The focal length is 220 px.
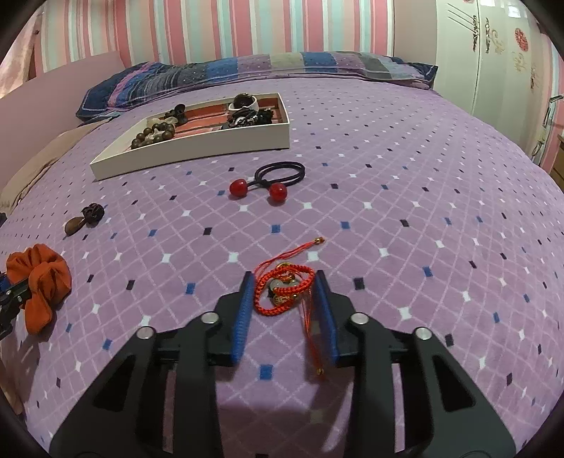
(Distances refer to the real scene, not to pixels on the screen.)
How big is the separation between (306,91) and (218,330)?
2.147 ft

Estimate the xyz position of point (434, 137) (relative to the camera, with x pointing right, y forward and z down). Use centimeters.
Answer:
(29.2, 31.7, -16.5)

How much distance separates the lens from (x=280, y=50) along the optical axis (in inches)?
49.52

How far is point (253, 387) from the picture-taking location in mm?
85

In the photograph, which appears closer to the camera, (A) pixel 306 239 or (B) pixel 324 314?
(B) pixel 324 314

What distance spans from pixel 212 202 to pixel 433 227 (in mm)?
199

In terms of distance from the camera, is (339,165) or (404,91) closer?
(339,165)

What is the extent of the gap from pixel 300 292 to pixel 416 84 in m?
1.367

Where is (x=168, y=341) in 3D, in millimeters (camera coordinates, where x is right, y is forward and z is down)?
(-42, 64, 43)

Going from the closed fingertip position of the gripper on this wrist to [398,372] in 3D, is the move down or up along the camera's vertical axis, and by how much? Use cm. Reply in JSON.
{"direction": "down", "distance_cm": 3.9}

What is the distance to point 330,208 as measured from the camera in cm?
17.8

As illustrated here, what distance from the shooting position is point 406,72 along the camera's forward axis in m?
0.879

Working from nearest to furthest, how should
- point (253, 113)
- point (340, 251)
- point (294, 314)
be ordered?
point (294, 314) → point (340, 251) → point (253, 113)

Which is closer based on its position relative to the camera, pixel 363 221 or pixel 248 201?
pixel 363 221

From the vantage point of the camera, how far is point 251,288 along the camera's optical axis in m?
0.106

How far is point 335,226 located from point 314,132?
21.1 centimetres

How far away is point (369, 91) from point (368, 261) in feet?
2.390

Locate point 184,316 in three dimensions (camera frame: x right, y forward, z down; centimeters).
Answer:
(-5.8, 11.3, 5.5)

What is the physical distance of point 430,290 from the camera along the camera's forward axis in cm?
11.4

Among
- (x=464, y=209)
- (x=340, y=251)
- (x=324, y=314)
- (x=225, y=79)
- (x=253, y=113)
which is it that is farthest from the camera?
(x=225, y=79)

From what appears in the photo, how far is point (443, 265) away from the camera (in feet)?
0.415

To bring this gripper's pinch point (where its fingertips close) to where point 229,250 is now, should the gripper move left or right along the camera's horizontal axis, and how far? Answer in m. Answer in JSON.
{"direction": "left", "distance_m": 0.038}

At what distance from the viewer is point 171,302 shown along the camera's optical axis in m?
0.120

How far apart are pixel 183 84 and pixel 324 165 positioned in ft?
3.485

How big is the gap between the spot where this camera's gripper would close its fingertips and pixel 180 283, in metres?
0.068

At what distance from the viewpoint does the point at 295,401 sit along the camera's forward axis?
0.259 feet

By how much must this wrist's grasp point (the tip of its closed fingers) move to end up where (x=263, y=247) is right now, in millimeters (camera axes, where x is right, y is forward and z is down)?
(-13, 21, -20)
